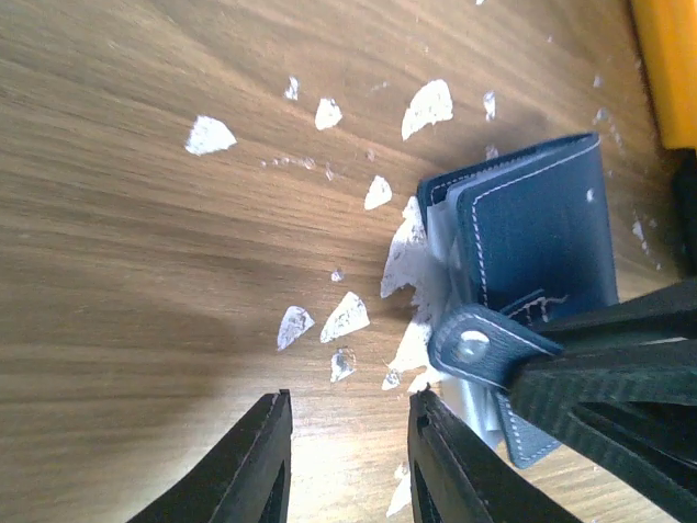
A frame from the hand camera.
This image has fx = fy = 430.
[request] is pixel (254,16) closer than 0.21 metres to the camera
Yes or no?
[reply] yes
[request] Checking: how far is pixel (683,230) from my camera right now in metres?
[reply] 0.264 metres
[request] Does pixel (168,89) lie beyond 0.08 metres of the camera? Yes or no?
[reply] yes
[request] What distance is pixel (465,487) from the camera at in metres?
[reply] 0.059 metres
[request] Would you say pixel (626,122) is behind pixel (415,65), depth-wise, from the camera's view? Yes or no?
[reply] yes
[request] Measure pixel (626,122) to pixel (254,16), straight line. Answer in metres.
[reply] 0.200 metres
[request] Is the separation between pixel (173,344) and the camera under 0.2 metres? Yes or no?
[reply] yes
